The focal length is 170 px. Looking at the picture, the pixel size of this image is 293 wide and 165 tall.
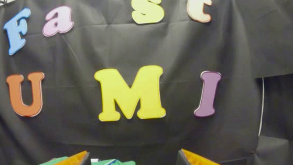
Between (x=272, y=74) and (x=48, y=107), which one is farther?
(x=48, y=107)

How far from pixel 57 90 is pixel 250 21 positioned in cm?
120.6

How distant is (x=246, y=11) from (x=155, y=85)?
773 mm

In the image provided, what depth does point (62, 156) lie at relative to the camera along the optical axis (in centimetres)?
84.7

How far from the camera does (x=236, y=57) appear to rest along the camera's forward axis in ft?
2.920

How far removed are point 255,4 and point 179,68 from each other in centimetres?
65.5

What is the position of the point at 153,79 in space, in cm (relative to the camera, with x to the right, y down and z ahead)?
(3.4, -1.4, 84.9)

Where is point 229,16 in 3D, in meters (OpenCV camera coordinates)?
(0.534, -0.483, 0.907)

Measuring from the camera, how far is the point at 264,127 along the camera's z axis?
31.10 inches

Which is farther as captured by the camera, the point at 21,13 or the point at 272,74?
the point at 21,13

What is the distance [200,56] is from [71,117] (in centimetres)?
81.0

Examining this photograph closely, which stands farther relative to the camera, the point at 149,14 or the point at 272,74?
the point at 149,14

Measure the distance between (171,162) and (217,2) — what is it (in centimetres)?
118.9

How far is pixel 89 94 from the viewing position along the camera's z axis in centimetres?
83.3

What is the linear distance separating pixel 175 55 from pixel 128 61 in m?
0.248

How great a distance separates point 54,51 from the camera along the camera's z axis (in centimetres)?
83.9

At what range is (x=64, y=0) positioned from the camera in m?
0.856

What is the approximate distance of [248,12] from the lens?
0.793 meters

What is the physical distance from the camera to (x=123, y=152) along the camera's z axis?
0.876 meters

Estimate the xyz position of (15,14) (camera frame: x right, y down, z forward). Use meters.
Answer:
(-0.935, -0.587, 0.839)

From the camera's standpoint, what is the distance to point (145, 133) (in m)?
0.865
